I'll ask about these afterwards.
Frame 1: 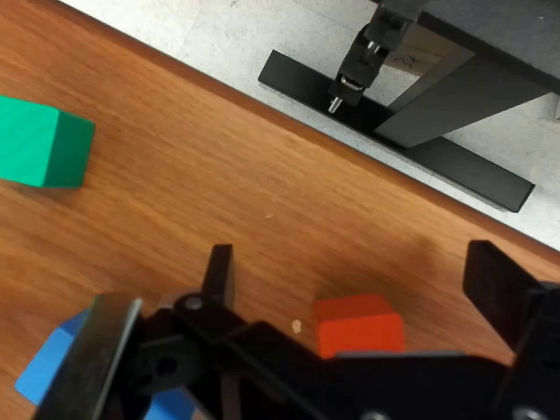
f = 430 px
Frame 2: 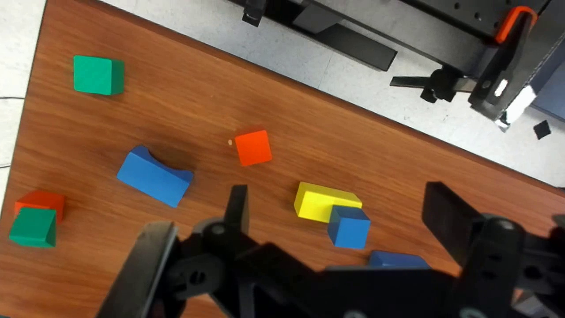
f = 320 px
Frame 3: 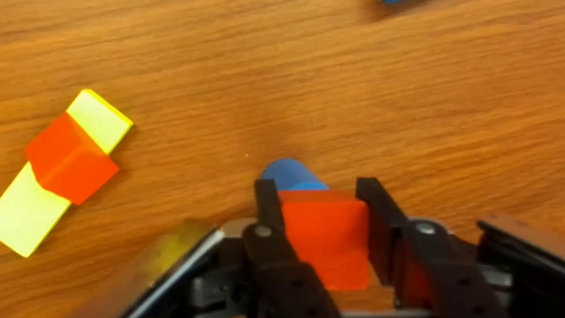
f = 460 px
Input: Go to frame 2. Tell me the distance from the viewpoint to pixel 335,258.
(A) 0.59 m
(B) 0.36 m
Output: B
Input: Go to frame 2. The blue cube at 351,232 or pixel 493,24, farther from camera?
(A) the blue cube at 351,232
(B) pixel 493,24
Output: B
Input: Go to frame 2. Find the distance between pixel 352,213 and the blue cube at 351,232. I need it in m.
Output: 0.02 m
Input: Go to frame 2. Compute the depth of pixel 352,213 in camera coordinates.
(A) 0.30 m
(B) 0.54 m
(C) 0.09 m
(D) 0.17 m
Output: A
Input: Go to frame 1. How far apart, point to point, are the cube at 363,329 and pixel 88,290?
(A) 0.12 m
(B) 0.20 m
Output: A
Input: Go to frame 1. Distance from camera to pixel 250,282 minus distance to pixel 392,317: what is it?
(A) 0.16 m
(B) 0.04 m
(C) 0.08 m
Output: B
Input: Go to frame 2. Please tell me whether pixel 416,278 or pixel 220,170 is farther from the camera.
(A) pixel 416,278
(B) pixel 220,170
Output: B
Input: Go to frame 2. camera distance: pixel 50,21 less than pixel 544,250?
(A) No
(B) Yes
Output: A
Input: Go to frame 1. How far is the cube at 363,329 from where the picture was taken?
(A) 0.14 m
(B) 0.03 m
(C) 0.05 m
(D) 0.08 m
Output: A
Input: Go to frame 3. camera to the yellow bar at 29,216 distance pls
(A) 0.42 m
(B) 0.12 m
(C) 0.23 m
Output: C
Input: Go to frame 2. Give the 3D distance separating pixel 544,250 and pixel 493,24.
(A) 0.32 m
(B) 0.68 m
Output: A
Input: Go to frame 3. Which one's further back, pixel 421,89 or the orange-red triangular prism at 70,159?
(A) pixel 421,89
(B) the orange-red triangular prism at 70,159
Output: A
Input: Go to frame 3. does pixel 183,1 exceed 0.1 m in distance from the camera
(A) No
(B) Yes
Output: B
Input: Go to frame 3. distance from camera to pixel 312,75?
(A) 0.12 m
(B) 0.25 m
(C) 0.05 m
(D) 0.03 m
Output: B
